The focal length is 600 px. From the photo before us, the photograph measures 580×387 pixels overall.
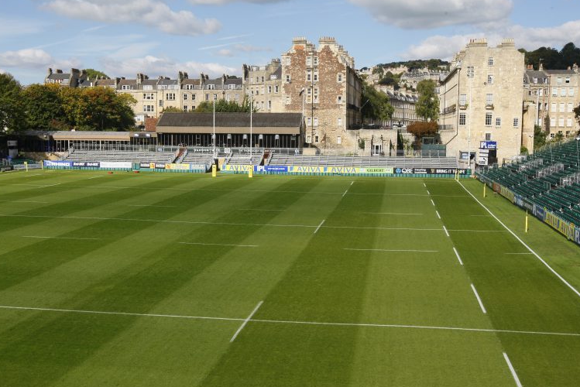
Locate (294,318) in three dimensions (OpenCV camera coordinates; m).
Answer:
(0.17, 4.49, 21.41)

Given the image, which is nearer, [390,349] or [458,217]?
[390,349]

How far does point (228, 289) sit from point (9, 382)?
1009cm

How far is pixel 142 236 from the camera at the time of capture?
35.6 metres

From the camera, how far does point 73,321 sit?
21.1 meters

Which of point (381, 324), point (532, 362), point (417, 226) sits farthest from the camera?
point (417, 226)

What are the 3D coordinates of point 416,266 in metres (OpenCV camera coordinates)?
(6.16, 3.57, 29.09)

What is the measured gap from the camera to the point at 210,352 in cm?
1839

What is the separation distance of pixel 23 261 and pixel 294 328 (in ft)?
52.3

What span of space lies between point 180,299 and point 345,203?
1117 inches

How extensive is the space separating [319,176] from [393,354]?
186ft

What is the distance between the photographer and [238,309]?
22369 mm

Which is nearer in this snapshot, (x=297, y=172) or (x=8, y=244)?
(x=8, y=244)

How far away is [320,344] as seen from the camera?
747 inches

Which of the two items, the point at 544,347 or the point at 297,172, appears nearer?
the point at 544,347

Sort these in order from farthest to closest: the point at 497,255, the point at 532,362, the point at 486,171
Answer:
the point at 486,171, the point at 497,255, the point at 532,362

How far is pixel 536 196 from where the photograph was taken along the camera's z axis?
1866 inches

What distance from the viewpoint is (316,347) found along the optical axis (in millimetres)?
18786

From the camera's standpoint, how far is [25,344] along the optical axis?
746 inches

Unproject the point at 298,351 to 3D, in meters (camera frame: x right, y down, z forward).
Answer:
(0.26, 4.89, 18.44)

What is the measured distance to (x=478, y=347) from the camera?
18776 millimetres

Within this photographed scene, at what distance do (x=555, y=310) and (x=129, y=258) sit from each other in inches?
777

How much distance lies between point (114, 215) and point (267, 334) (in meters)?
25.9
